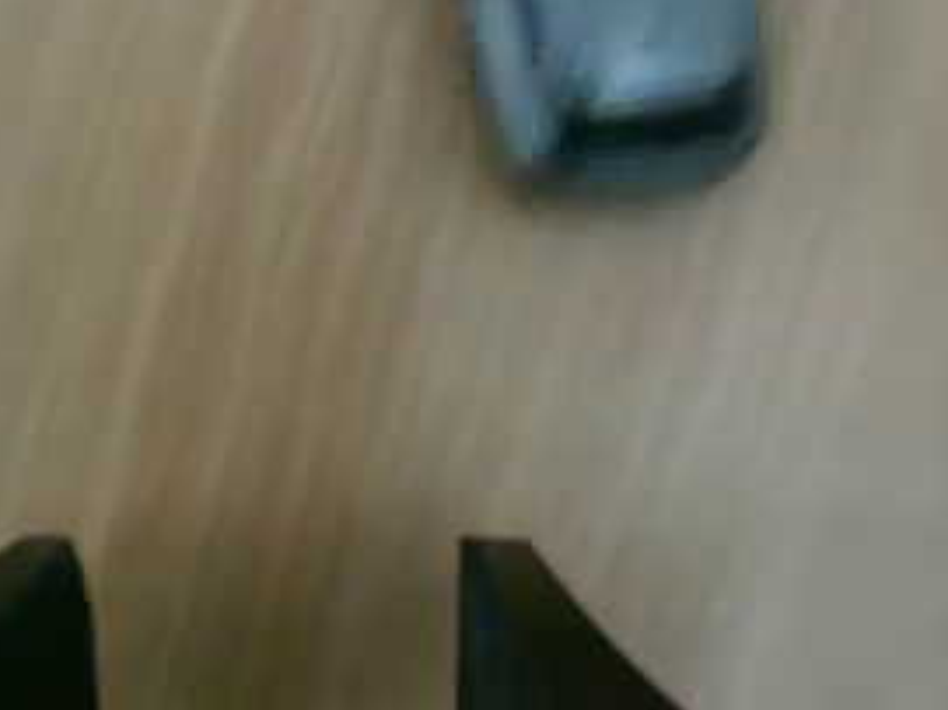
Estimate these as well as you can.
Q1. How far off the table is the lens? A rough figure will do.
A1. 5 inches

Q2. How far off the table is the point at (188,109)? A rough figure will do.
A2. 0 inches

